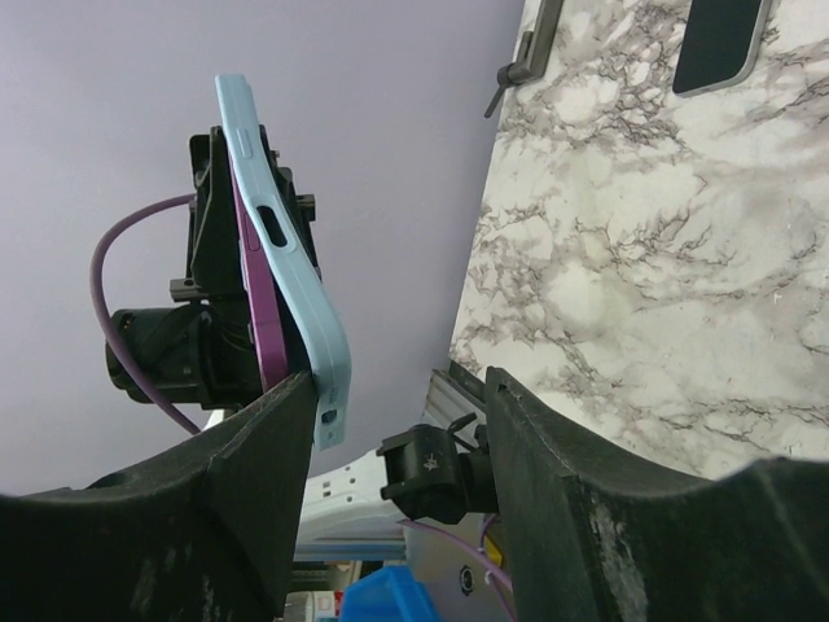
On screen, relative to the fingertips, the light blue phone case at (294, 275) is higher.
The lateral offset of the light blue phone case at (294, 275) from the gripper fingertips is 0.03 m left.
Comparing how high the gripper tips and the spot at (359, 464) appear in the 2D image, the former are higher.
